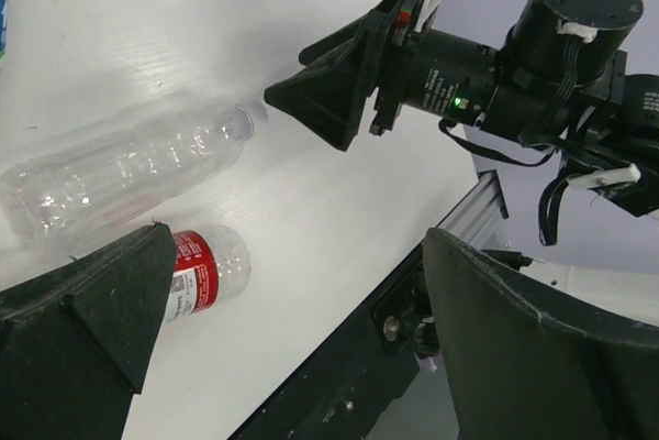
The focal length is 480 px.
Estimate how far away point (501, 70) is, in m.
0.303
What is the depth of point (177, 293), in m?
0.327
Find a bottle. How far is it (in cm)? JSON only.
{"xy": [87, 187], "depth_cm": 35.4}
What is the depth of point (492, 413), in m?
0.089
